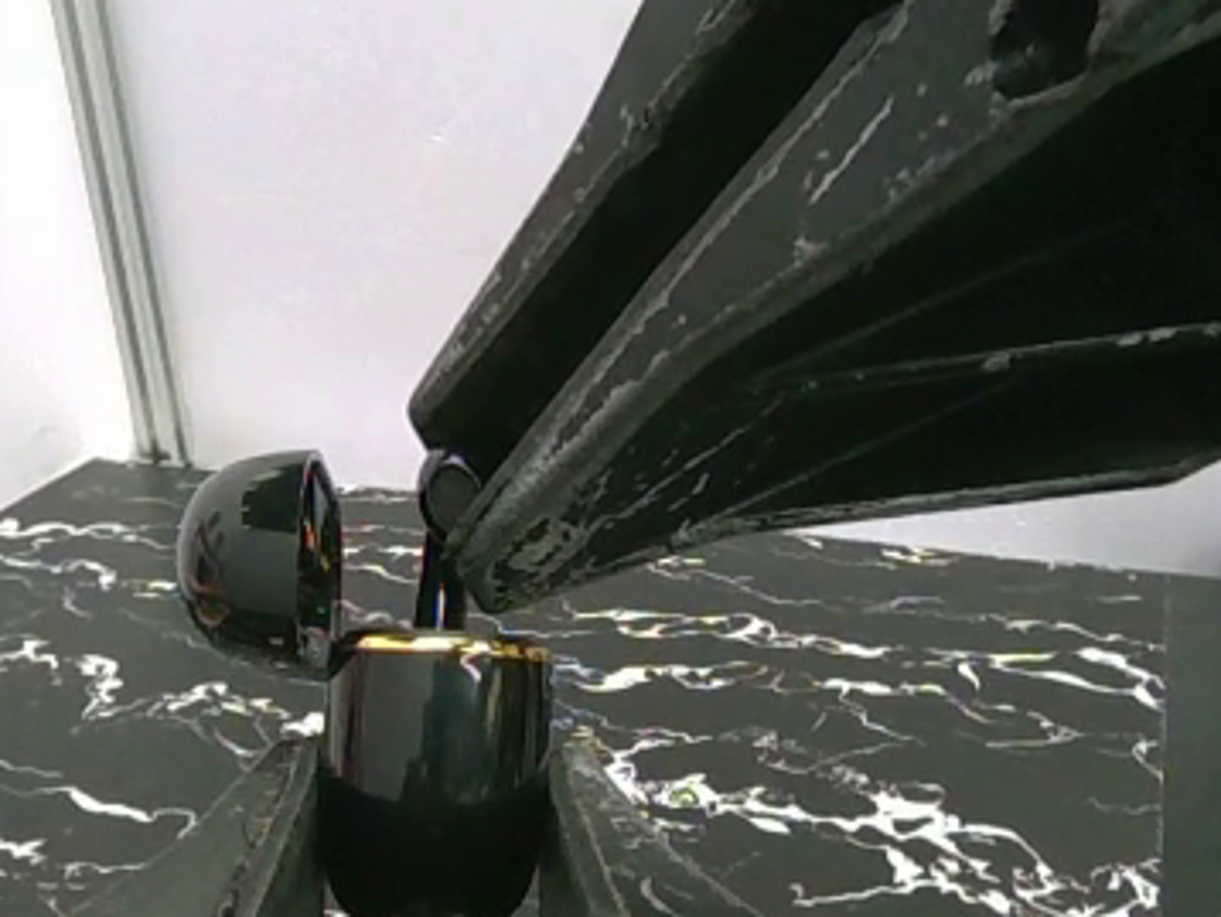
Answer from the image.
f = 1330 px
Q1. What's the actual width across the small glossy dark earbud near <260, 523>? Tell me briefly.
A1. About 1.6 cm, judging by the image.

Q2. Checking: how far is the small glossy dark earbud near <260, 523> from my camera right now? Answer in a sentence.
A2. That's 13.1 cm.

